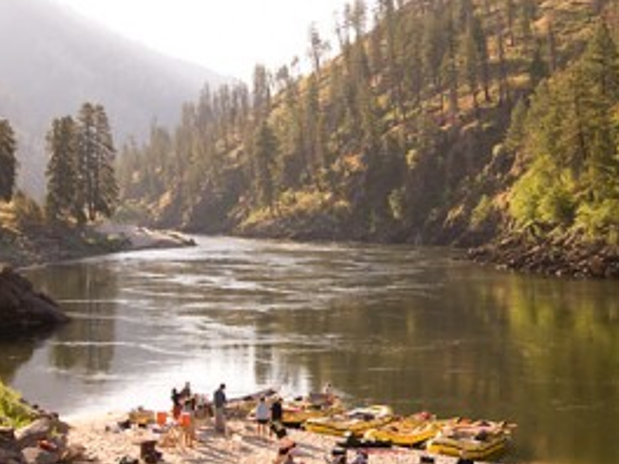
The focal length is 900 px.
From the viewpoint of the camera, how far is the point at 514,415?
36.0 meters

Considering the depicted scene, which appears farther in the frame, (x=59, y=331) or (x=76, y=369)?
(x=59, y=331)

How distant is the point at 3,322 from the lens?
6096 cm

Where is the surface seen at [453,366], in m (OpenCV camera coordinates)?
(7.43, 6.91, 45.26)

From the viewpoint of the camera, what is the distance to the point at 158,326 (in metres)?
61.5

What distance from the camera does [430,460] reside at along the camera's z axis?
27643 mm

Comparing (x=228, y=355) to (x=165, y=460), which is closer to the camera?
(x=165, y=460)

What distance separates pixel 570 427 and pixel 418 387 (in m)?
9.26

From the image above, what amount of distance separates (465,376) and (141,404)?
15150 mm

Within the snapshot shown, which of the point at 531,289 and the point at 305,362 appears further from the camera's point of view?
the point at 531,289

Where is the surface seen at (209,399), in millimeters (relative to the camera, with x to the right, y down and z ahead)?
(-4274, 7417, 40449)

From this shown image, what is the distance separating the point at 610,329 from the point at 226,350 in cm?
2327

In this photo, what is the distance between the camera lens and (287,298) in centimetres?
7236

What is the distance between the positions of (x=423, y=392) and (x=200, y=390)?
36.0 feet

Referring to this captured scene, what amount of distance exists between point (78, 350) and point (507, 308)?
29181 mm

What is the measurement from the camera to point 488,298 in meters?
68.4

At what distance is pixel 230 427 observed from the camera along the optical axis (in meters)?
35.2

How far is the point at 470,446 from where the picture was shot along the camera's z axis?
30.6 metres

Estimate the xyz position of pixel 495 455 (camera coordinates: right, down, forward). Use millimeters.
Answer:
(6506, 7794, 30579)

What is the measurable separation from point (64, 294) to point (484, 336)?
41.3 metres

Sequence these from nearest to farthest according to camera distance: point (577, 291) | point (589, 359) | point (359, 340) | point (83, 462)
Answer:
point (83, 462), point (589, 359), point (359, 340), point (577, 291)

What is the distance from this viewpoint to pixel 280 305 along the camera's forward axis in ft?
225

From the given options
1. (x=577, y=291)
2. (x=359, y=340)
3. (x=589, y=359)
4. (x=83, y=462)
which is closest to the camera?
(x=83, y=462)
